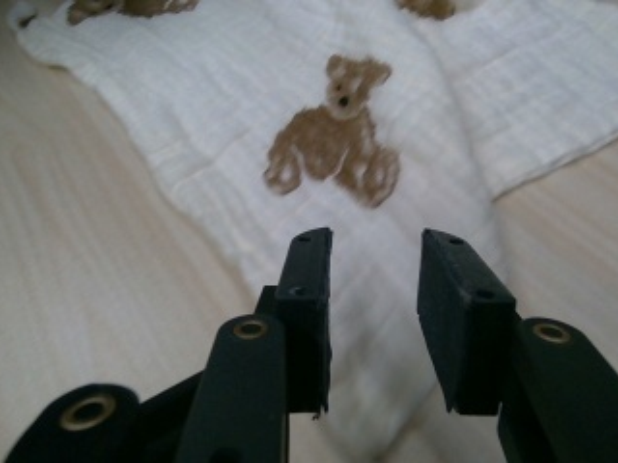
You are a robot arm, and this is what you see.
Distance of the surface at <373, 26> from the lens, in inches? 8.5 in
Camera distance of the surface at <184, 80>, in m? 0.214 m
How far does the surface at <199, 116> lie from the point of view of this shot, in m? 0.200 m
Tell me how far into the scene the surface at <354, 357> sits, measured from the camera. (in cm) 13.4 cm
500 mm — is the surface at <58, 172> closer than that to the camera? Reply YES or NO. YES
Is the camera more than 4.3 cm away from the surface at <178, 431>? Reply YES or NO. YES
